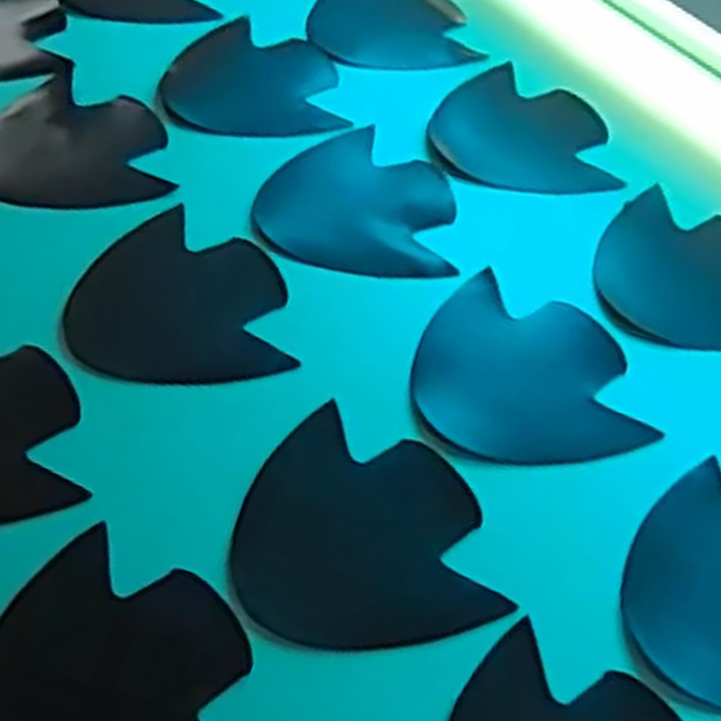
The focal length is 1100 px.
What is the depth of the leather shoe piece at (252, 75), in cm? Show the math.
Endpoints: (160, 81), (338, 81)
Actual span ≈ 18.2 cm
Span in the image = 338 − 160 = 178 px
Distance = focal length × actual span / span in the image = 1100 × 18.2 / 178 = 112.5 cm
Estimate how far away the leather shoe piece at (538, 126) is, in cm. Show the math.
Endpoints: (442, 101), (624, 186)
Actual span ≈ 20.2 cm
Span in the image = √((624 − 442)² + (186 − 101)²) = 201 px
Distance = focal length × actual span / span in the image = 1100 × 20.2 / 201 = 110.5 cm
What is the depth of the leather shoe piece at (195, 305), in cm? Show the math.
Endpoints: (66, 301), (288, 299)
Actual span ≈ 18.4 cm
Span in the image = √((288 − 66)² + (301 − 299)²) = 222 px
Distance = focal length × actual span / span in the image = 1100 × 18.4 / 222 = 91.2 cm
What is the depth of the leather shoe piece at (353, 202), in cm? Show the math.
Endpoints: (252, 205), (455, 205)
Actual span ≈ 18.7 cm
Span in the image = 455 − 252 = 203 px
Distance = focal length × actual span / span in the image = 1100 × 18.7 / 203 = 101.3 cm
